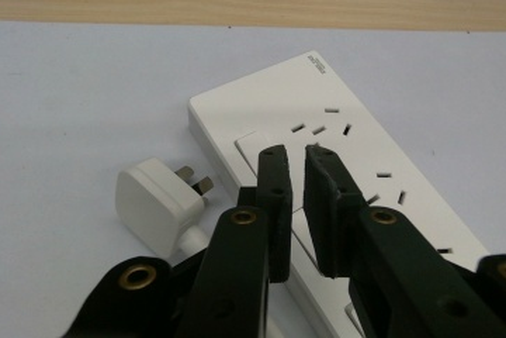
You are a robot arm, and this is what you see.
**Question:** If the camera image is displayed rotated a half-turn, which side, right or left, would the power strip be on relative to the white plug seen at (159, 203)?
**Answer:** Left

**Question:** A robot computes the horizontal offset from the white plug to the power strip in image pixels, with x increasing rightward. Is that offset negative or positive?
**Answer:** Positive

